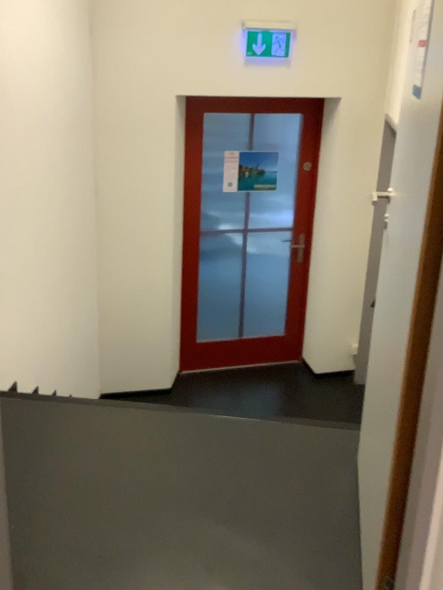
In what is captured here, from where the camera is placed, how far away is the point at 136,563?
6.96ft

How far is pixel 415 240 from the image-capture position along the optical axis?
172cm

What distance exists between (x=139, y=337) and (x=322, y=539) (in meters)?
2.89

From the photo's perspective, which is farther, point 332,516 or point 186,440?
point 186,440

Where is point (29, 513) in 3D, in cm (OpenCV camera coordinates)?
(-61, 70, 232)

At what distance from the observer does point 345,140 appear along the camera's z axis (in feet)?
16.1

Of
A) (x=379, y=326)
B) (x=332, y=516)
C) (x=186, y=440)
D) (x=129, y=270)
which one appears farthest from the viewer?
(x=129, y=270)

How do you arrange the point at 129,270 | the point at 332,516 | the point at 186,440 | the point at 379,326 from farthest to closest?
the point at 129,270 → the point at 186,440 → the point at 332,516 → the point at 379,326

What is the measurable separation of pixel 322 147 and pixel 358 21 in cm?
86

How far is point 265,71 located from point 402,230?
117 inches

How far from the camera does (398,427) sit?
1603mm

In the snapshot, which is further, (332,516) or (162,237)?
(162,237)

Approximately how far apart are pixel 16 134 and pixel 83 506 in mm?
1789

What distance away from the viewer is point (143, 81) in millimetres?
4353

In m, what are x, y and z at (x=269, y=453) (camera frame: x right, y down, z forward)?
(0.18, 0.59, 2.70)

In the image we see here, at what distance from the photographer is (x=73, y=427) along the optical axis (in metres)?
2.82

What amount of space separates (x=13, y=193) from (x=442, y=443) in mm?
2553

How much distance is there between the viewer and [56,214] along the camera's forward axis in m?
3.82

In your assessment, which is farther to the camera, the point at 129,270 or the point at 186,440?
the point at 129,270

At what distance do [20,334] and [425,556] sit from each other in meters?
2.64

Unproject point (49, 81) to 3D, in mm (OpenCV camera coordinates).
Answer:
(-873, -1088, 3596)

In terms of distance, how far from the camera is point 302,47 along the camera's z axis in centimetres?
457

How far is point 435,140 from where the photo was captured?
142 cm
